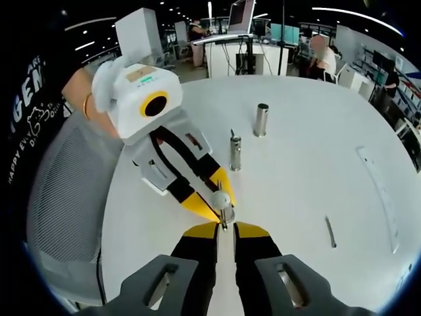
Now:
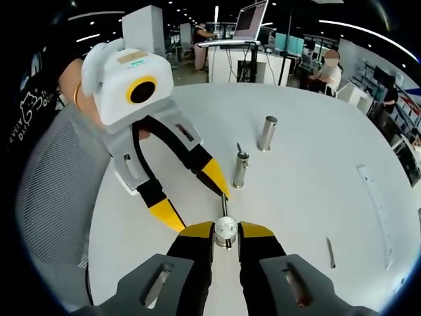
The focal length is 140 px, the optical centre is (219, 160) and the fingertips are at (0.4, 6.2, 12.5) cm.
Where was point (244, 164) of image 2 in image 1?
[237, 146]
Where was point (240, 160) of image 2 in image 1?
[233, 143]
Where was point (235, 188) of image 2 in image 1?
[233, 171]
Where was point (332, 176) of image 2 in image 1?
[330, 158]
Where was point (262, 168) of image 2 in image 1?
[258, 152]
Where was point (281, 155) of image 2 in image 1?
[278, 140]
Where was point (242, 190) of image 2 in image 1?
[240, 173]
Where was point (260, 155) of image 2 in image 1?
[256, 140]
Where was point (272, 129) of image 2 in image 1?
[264, 115]
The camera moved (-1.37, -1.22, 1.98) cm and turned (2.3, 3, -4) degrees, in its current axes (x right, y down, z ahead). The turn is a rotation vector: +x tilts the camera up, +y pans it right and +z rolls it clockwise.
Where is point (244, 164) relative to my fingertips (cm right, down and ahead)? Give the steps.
Same point in image 1: (237, 146)
Lens distortion: small
Without the rotation = (237, 146) rotated by (-2.3, -3, 4) degrees = (230, 153)
Disparity in x = 230 - 244 = -14 px
Pixels from centre = 230 - 219 = 11 px
Depth = (focal length · move right - pixels from centre · move ahead) / disparity = (140 · (-1.37) - 11 · 1.98) / (-14) = (-191.8 - 21.78) / (-14) = -213.58 / (-14) = 15.3 cm
Right of the camera = (x - centre x) · depth / focal length = (244 - 219) · 15.3 / 140 = 2.7 cm
Down from the camera = (y - centre y) · depth / focal length = (164 - 160) · 15.3 / 140 = 0.4 cm
From the fingertips = (right, down, depth) - fingertips = (2.7, 0.4, 15.3) - (0.4, 6.2, 12.5) = (2.3, -5.8, 2.8) cm
Would closing now pinch that exact spot? no
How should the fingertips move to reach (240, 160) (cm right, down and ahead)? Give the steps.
Same point in image 1: (233, 143)
Lens distortion: small
Without the rotation = (233, 143) rotated by (-2.3, -3, 4) degrees = (227, 149)
Disparity in x = 227 - 240 = -13 px
Pixels from centre = 227 - 219 = 8 px
Depth = (focal length · move right - pixels from centre · move ahead) / disparity = (140 · (-1.37) - 8 · 1.98) / (-13) = (-191.8 - 15.84) / (-13) = -207.64 / (-13) = 16.0 cm
Right of the camera = (x - centre x) · depth / focal length = (240 - 219) · 16.0 / 140 = 2.4 cm
Down from the camera = (y - centre y) · depth / focal length = (160 - 160) · 16.0 / 140 = 0.0 cm
From the fingertips = (right, down, depth) - fingertips = (2.4, 0.0, 16.0) - (0.4, 6.2, 12.5) = (2.0, -6.2, 3.5) cm
Would closing now pinch that exact spot? no
